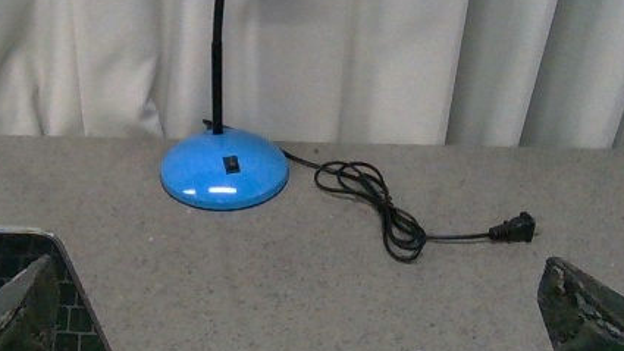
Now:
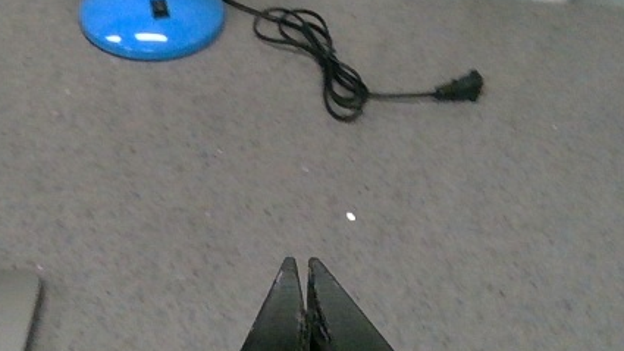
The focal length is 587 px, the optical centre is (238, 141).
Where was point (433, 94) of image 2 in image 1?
[488, 235]
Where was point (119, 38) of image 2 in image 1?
[195, 192]
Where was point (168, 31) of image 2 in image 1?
[238, 184]
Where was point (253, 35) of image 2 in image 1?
[314, 186]
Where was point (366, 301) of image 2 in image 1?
out of view
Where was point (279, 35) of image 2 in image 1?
[339, 186]
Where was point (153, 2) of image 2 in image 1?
[226, 159]
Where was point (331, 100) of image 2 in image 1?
[391, 243]
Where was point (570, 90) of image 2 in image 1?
[623, 229]
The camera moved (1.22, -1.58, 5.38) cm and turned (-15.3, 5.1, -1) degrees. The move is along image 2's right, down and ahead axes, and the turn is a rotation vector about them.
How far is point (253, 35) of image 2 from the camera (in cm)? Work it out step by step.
Match in image 1: (314, 186)
Lens distortion: small
With the camera's turn undone = (314, 186) rotated by (15.3, -5.1, 1) degrees = (262, 29)
Disparity in x = 262 - 253 = 9 px, too small to triangulate
Depth by eye ≈ 55.8 cm
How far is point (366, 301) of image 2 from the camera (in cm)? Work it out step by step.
Match in image 1: out of view, so can't triangulate
Depth by eye ≈ 36.8 cm
